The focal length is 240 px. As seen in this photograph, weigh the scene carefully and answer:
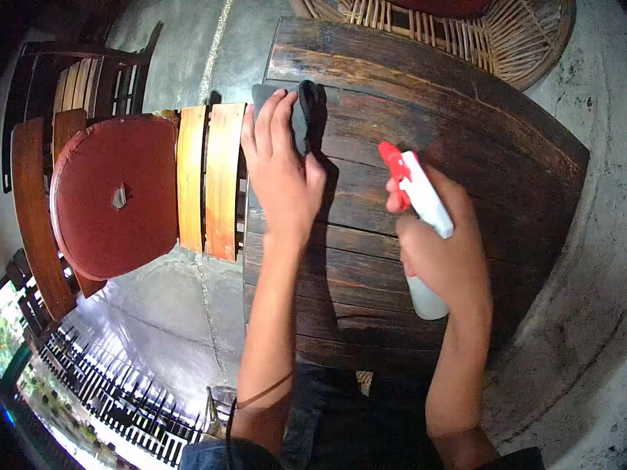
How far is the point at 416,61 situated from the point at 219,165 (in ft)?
1.71

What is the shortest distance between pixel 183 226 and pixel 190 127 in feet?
0.97

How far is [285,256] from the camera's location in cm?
27.3

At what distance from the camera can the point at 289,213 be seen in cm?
26.4

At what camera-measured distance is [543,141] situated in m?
0.23

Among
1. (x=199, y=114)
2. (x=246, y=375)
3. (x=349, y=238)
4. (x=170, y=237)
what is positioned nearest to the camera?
(x=246, y=375)

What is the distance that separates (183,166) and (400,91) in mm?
599

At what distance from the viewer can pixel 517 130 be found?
0.752 ft

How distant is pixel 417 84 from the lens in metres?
0.23

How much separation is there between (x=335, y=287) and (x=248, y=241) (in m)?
0.15

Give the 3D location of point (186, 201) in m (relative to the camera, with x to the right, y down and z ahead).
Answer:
(-0.380, -0.100, 0.638)

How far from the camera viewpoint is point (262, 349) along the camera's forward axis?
0.26 m

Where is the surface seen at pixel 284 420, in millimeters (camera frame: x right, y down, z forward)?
(-58, 317, 319)

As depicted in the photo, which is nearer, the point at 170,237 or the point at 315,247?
the point at 315,247

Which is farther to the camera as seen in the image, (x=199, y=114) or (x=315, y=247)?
(x=199, y=114)

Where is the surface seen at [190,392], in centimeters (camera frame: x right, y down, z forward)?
(-138.8, 168.8, 195.2)

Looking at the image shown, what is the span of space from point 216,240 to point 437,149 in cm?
61.2

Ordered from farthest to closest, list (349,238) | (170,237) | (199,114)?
(170,237) > (199,114) > (349,238)

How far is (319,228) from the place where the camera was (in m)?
0.33

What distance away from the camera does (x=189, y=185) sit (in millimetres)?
617

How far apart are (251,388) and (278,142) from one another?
281 millimetres

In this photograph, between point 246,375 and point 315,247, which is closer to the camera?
point 246,375

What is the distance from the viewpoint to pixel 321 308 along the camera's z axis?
1.268 ft
